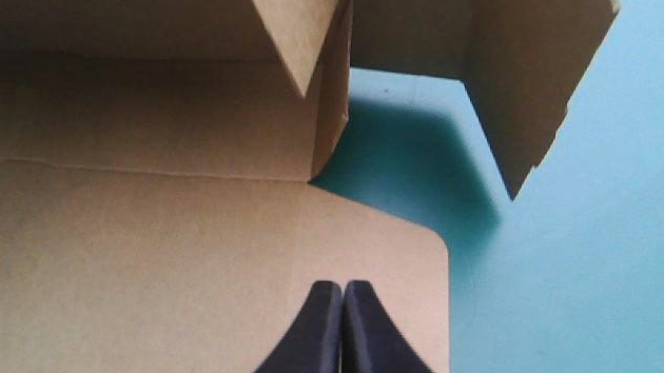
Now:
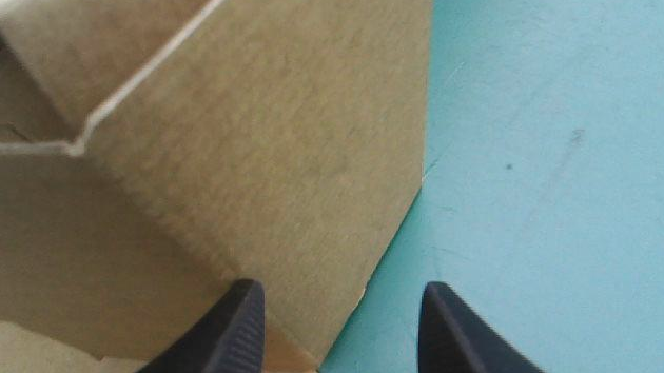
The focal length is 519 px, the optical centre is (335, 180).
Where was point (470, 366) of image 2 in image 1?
on the gripper
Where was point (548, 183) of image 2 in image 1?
[410, 88]
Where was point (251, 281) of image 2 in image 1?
on the gripper
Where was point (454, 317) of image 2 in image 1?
on the gripper
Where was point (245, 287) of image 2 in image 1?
on the gripper
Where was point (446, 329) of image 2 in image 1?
on the gripper
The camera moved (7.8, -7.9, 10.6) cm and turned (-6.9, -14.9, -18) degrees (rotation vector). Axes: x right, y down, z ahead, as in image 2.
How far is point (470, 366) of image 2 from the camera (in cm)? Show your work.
Match in image 1: it moves with the camera, so can't triangulate
Depth by eye ≈ 8.4 cm
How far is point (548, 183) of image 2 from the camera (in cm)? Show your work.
Match in image 1: (410, 88)
Lens distortion: small
With the camera's turn undone = (410, 88) rotated by (6.9, 14.9, 18) degrees = (598, 66)
Parallax in y = 66 − 183 = -117 px
Pixels from centre = 66 − 180 = -114 px
Depth = (focal length × move down − pixels from centre × move ahead) ÷ parallax = (519 × (-7.9) − (-114) × 10.6) ÷ (-117) = (-4100.1 − (-1208.4)) ÷ (-117) = -2891.7 ÷ (-117) = 24.7 cm
